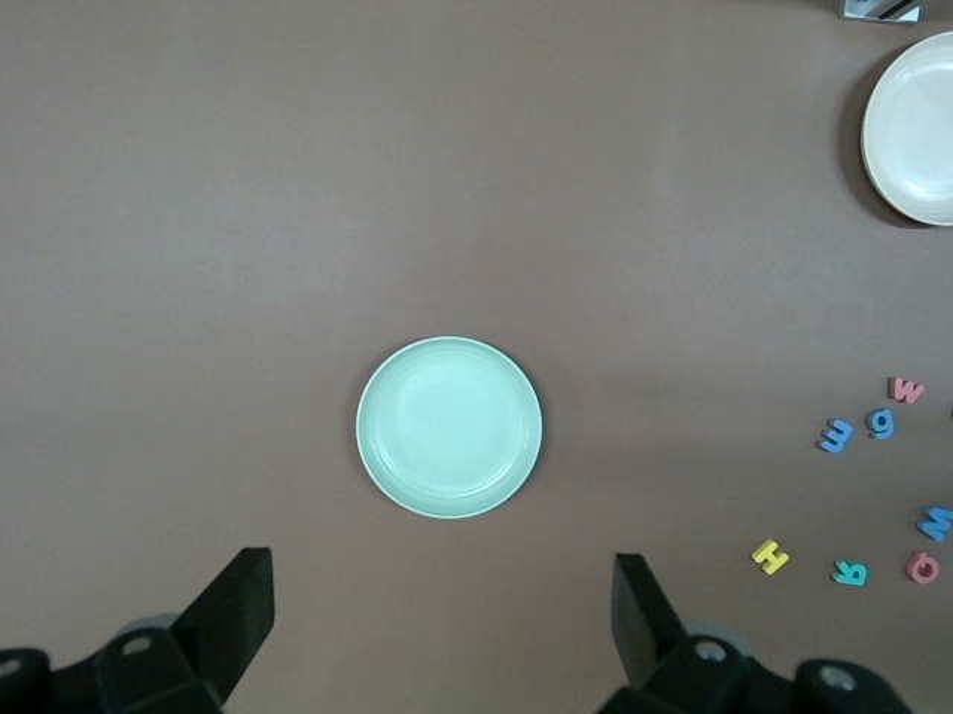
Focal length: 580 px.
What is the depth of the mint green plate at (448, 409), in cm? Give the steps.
Actual span ≈ 19.8 cm
Edge pixels: (366, 386), (530, 468)
Span in pixels = √((530 - 366)² + (468 - 386)²) = 183 px
Distance = focal length · actual span / span in pixels = 580 · 19.8 / 183 = 62.8 cm
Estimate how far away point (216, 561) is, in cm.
65.2
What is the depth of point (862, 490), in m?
0.675
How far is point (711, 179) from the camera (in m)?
0.631
